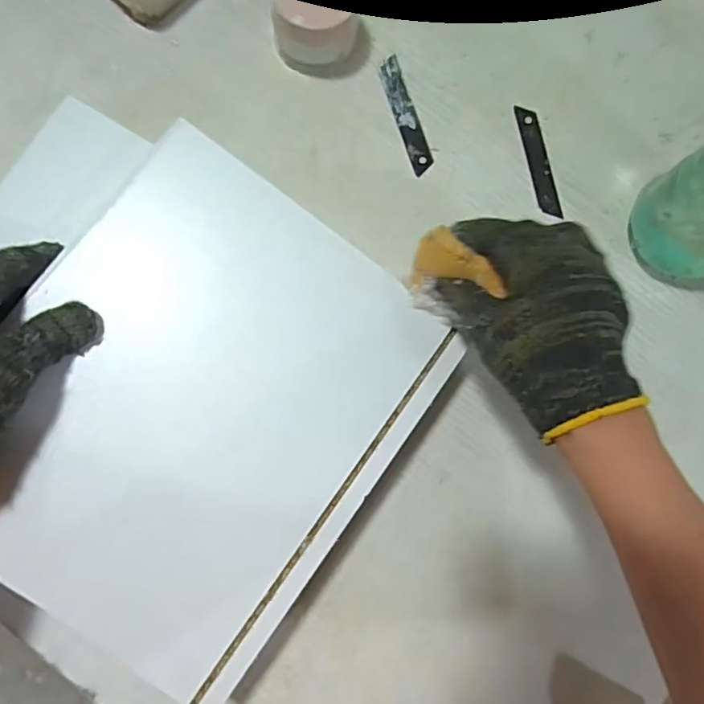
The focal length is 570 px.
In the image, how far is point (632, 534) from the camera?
0.282 metres

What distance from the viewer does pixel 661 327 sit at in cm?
43.8

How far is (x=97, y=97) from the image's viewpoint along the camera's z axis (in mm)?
426

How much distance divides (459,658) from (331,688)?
88 millimetres

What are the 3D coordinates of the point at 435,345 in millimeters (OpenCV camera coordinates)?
(53, -4, 364)

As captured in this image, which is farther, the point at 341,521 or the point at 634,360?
the point at 634,360

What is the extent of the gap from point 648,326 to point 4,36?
0.540 metres

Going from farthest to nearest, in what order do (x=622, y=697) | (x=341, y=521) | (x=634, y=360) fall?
(x=634, y=360), (x=622, y=697), (x=341, y=521)

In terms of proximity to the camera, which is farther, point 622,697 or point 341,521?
point 622,697

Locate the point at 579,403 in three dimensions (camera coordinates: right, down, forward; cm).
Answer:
(11.4, 2.6, 28.8)

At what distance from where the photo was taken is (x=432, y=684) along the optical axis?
1.261 feet

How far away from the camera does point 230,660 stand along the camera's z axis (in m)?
0.330

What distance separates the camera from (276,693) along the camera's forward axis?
1.258ft

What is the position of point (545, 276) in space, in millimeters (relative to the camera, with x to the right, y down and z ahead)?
(101, -39, 299)

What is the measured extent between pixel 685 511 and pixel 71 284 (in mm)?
352

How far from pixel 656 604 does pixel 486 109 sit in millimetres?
361

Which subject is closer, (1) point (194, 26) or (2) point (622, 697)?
(2) point (622, 697)

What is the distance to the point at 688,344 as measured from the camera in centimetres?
43.5

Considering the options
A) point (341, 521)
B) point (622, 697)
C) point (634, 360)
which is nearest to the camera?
point (341, 521)

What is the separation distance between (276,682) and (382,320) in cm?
25.3

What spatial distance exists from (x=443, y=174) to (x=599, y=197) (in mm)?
124

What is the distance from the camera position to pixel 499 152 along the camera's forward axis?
44.8 cm

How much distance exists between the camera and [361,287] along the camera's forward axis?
36.5cm
